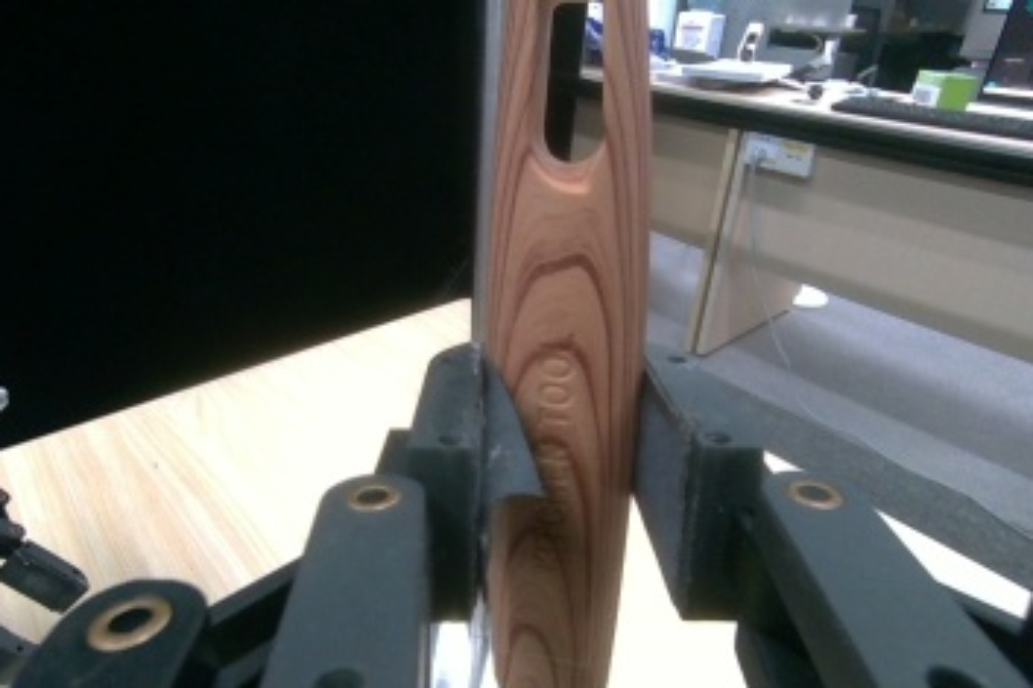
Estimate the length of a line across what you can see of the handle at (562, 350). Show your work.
Physical span ≈ 2.2 cm
Endpoints: (491, 349), (643, 352)
Apparent span = √((643 - 491)² + (352 - 349)²) = 152 px
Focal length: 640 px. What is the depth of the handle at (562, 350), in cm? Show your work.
Depth = focal length · physical span / apparent span = 640 · 2.2 / 152 = 9.3 cm
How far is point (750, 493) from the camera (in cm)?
7.5
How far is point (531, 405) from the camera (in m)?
0.092
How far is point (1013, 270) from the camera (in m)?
1.334
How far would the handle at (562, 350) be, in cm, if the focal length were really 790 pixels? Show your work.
Depth = focal length · physical span / apparent span = 790 · 2.2 / 152 = 11.4 cm
